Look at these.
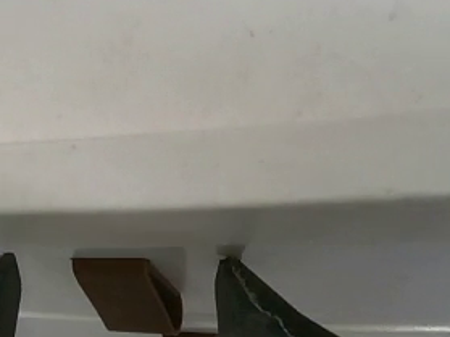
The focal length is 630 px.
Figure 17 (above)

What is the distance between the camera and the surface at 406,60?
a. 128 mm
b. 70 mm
a. 128 mm
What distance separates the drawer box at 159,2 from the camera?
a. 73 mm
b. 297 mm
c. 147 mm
c. 147 mm
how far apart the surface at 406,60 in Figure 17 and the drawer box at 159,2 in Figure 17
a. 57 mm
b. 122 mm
a. 57 mm
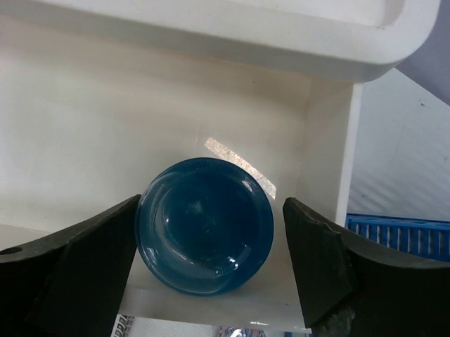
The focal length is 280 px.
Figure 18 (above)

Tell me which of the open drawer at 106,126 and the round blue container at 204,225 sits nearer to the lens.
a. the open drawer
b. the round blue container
b. the round blue container
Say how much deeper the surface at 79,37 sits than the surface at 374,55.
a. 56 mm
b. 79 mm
b. 79 mm
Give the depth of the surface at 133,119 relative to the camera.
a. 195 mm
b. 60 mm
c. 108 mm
a. 195 mm
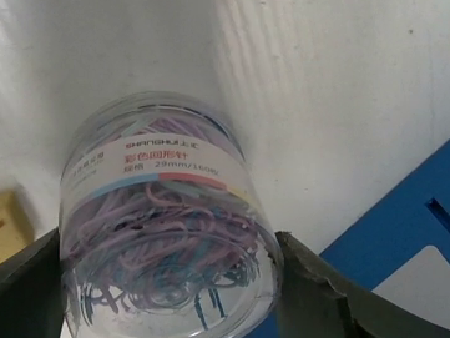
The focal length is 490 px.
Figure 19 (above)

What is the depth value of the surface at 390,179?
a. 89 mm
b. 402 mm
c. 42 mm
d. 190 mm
d. 190 mm
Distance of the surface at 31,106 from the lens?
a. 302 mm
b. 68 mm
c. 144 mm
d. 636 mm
c. 144 mm
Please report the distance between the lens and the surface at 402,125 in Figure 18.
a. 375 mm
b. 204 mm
a. 375 mm
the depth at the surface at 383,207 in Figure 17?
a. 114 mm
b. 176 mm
a. 114 mm
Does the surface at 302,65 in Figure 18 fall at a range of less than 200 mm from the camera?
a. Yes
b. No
a. Yes
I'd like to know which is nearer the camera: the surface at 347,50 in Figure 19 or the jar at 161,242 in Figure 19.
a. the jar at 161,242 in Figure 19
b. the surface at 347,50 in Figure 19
a. the jar at 161,242 in Figure 19
